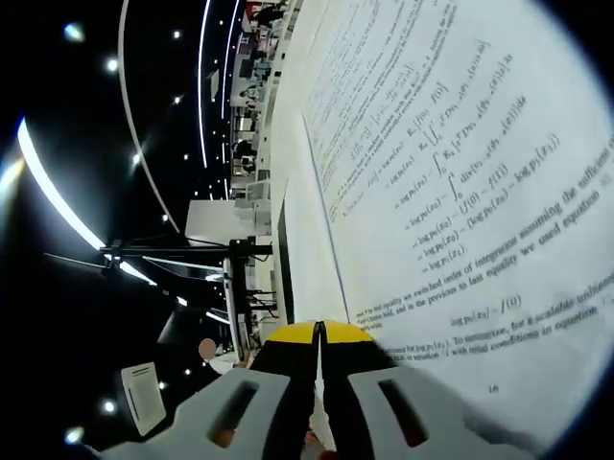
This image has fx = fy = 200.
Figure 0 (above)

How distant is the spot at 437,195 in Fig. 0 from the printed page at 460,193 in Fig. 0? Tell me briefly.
Approximately 0.3 inches.
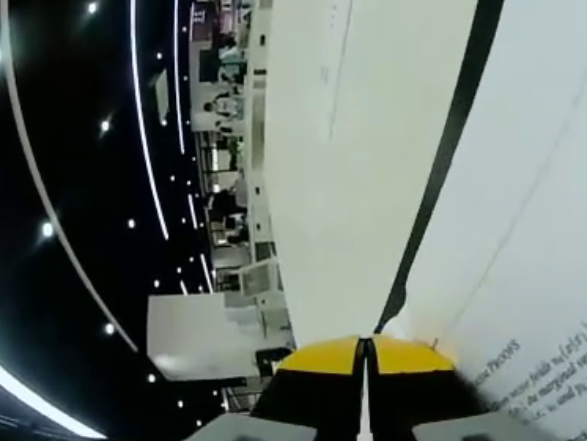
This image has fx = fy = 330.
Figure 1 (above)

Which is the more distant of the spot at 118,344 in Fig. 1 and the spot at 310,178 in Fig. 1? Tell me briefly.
The spot at 118,344 in Fig. 1 is farther.
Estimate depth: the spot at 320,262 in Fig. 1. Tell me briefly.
About 11.4 inches from the camera.
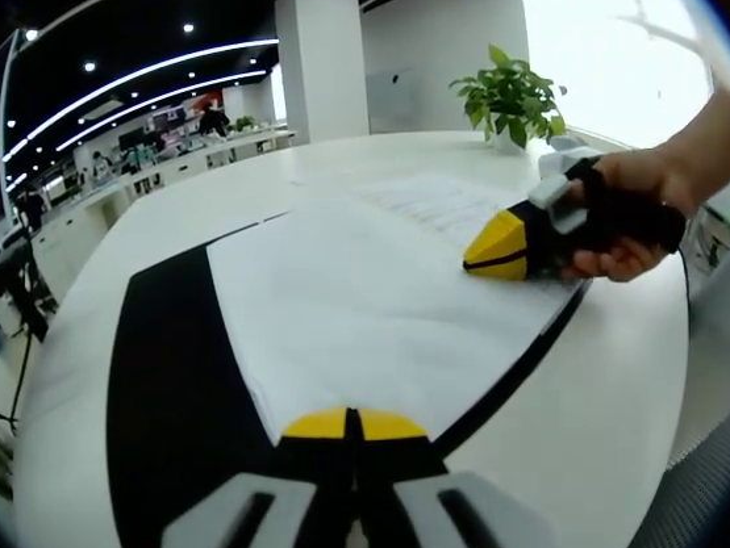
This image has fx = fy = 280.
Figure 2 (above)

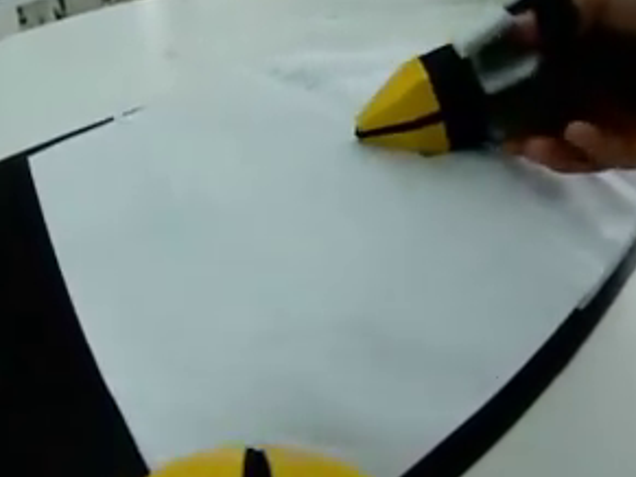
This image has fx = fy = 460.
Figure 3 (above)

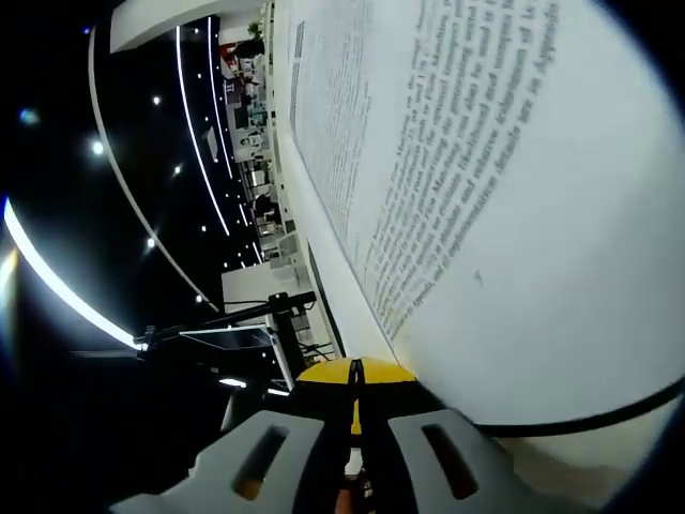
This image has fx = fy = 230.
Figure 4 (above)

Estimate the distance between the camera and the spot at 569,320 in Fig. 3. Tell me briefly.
That's 6.4 inches.
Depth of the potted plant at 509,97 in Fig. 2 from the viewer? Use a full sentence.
The camera is 25.3 inches from the potted plant at 509,97 in Fig. 2.
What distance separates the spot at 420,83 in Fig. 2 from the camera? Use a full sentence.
The camera is 101.8 inches from the spot at 420,83 in Fig. 2.
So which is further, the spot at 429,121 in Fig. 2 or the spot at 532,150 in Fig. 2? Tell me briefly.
the spot at 429,121 in Fig. 2
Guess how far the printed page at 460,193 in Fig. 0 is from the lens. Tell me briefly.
1.6 inches from the camera.
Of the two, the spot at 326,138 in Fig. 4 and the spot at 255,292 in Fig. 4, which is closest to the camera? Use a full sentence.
It looks like the spot at 326,138 in Fig. 4 is nearer.
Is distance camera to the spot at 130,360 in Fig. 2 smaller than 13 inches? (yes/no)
yes
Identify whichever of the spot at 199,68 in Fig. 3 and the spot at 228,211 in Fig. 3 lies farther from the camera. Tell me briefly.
Probably the spot at 199,68 in Fig. 3.
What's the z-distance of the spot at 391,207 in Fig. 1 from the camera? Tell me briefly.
5.3 inches, roughly.
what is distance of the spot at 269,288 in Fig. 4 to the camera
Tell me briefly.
166.6 inches from the camera.
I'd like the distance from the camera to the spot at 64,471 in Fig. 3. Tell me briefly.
Approximately 4.4 inches.
